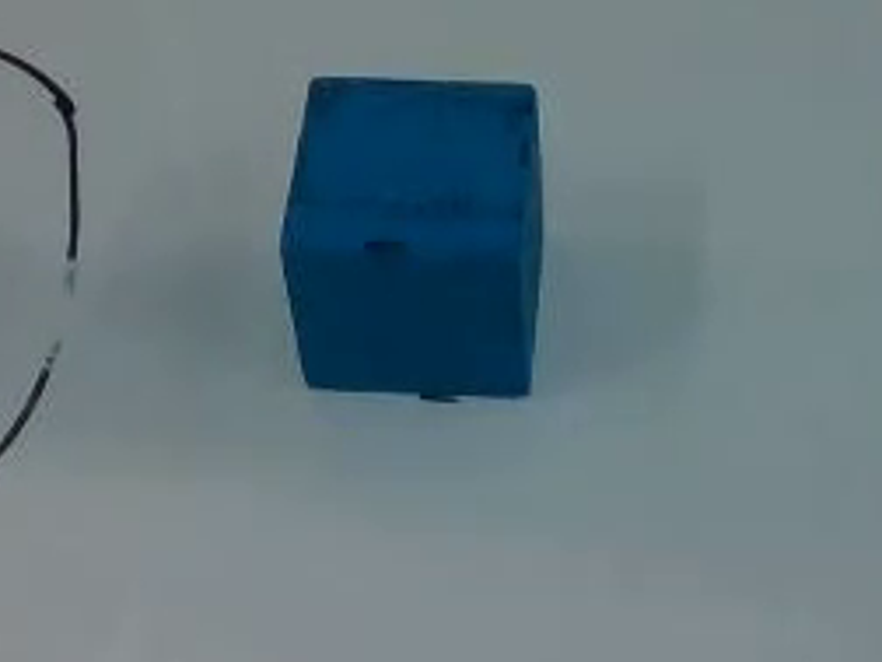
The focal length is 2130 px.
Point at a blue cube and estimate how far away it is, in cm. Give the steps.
Pixel: (414, 211)
Endpoints: (406, 393), (417, 81)
Apparent size = √((417 − 406)² + (393 − 81)²) = 312 px
Actual size ≈ 6.7 cm
Distance = focal length × actual size / apparent size = 2130 × 6.7 / 312 = 45.7 cm
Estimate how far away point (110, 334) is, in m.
0.48
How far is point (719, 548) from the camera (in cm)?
43.9
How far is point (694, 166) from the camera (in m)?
0.51
